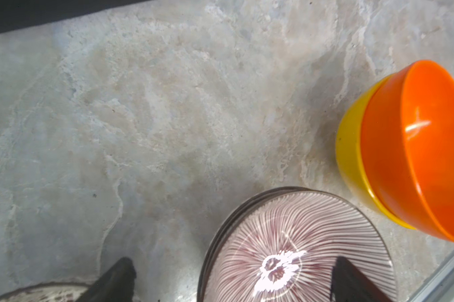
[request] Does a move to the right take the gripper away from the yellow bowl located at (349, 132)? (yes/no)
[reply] No.
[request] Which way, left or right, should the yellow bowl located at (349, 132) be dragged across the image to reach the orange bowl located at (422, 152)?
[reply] Right.
